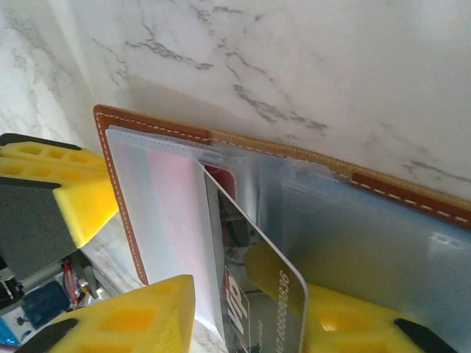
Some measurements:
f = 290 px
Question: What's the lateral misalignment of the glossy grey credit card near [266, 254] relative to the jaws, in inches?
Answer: Right 0.3 inches.

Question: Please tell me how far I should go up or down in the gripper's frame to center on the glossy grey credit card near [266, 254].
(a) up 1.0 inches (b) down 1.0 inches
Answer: a

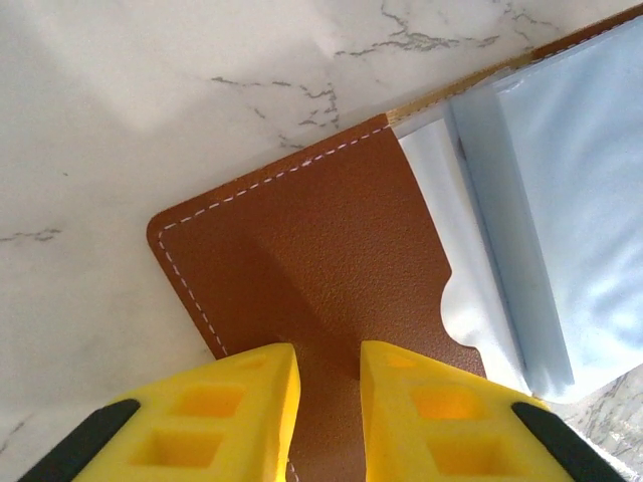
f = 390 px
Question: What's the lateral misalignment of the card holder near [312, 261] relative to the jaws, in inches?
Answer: Left 0.1 inches.

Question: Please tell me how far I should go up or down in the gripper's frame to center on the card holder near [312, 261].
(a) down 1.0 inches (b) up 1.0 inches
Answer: b

